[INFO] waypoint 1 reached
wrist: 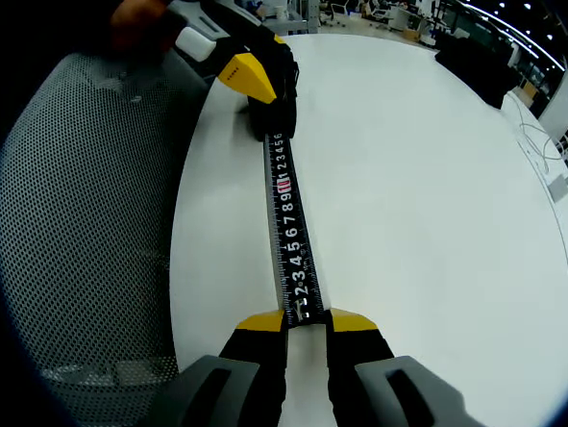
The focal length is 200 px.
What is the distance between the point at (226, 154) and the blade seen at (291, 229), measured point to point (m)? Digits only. 0.106
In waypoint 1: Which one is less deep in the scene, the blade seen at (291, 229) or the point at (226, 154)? blade seen at (291, 229)
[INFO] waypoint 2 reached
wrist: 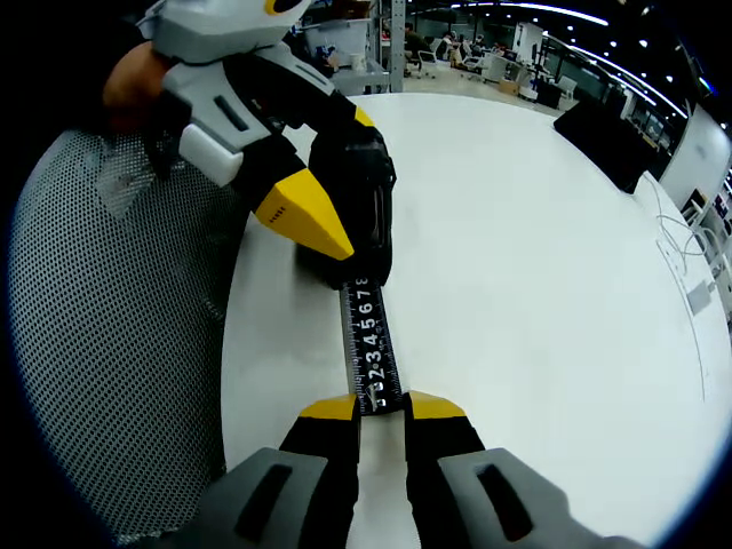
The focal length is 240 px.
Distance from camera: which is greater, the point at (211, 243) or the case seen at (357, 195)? point at (211, 243)
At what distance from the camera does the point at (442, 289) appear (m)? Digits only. 0.158
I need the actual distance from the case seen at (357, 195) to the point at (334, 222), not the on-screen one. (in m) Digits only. 0.027
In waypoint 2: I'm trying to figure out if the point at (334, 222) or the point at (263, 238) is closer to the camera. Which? point at (334, 222)
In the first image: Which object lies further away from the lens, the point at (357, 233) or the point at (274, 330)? point at (357, 233)
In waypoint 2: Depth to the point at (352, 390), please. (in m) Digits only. 0.121
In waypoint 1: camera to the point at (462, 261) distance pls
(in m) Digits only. 0.120
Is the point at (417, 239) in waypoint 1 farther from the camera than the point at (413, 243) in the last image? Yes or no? no
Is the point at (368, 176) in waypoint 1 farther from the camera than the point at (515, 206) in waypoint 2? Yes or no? no
